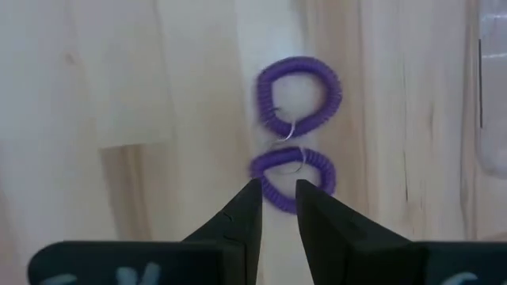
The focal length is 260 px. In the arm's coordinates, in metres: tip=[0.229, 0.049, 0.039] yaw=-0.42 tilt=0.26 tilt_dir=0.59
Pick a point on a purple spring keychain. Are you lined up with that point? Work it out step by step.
Purple spring keychain: at (299, 64)
Where the gripper would land: (261, 163)
Error right in the picture ≈ 0.024 m
Error up in the picture ≈ 0.060 m
Picture right, in the arm's axes = (cos(yaw), sin(yaw)) = (cos(-0.42), sin(-0.42)) = (0.913, -0.408)
Picture up, in the arm's axes = (-sin(yaw), cos(yaw)) = (0.408, 0.913)
Move = error right * picture right + error up * picture up = 0.024 * (0.913, -0.408) + 0.060 * (0.408, 0.913) = (0.046, 0.045) m
New position = tip + move = (0.229, 0.049) + (0.046, 0.045) = (0.275, 0.094) m
Length of the move = sqrt(0.046^2 + 0.045^2) = 0.064 m
Lined up (within 0.02 m)? 0.064 >= 0.02, so no
